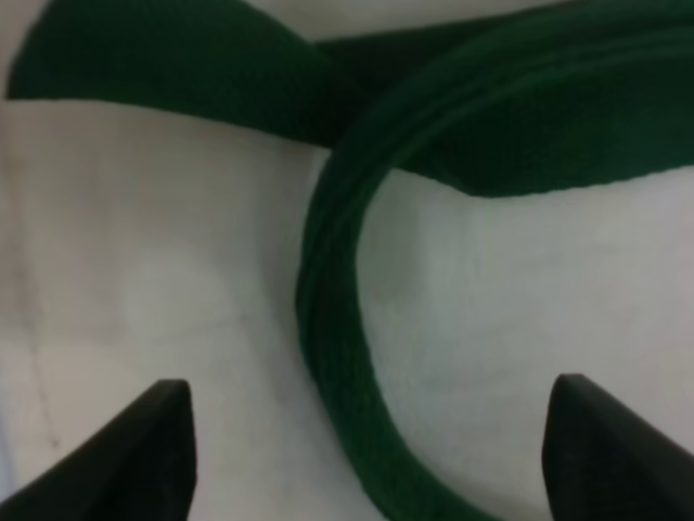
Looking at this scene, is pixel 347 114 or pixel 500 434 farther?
pixel 500 434

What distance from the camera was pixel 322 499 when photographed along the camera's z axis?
19.8 cm

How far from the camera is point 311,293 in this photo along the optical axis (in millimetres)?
180

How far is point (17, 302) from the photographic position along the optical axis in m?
0.187

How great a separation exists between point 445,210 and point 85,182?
3.85 inches

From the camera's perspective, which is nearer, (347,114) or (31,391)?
(347,114)

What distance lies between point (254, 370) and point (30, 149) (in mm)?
85

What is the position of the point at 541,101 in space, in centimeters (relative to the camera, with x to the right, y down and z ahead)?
(4.7, -3.7, 15.9)

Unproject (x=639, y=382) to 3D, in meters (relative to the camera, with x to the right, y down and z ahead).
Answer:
(0.083, 0.036, 0.188)

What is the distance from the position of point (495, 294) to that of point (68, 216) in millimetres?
119

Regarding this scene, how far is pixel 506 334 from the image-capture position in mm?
185

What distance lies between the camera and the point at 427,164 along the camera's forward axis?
168 mm

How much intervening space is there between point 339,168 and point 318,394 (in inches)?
2.62

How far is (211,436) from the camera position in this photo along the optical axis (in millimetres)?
194

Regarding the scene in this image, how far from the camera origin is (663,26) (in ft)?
0.504

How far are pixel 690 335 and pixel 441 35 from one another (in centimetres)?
10.7

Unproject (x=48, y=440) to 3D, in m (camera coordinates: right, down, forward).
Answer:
(-0.087, 0.054, 0.195)

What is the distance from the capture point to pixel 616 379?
0.188 meters

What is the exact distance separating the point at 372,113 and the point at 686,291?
0.326 feet

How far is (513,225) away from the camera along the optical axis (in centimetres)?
17.9
